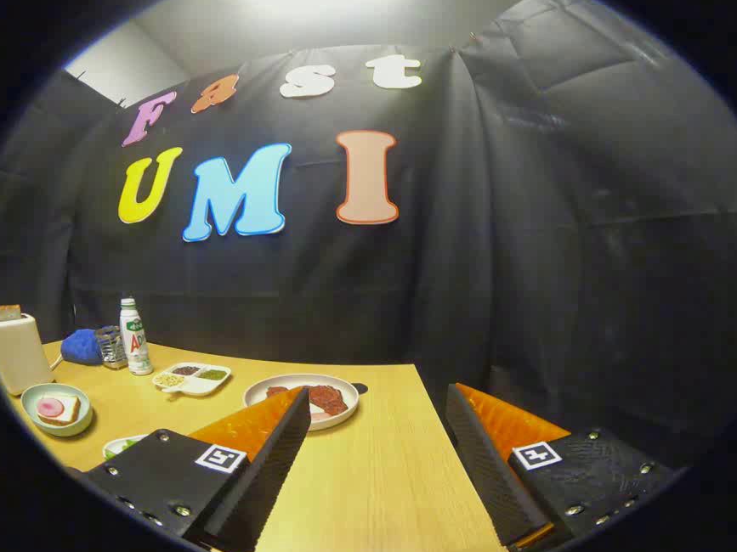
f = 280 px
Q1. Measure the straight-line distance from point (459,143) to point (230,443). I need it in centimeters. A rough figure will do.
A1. 71 cm

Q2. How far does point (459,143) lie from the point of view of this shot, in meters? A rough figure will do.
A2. 0.57 m

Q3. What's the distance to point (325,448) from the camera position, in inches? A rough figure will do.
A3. 11 in

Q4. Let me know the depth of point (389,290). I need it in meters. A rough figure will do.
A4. 0.64 m

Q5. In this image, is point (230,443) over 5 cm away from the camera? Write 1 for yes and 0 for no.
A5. 1

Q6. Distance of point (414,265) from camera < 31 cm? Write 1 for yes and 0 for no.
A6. 0

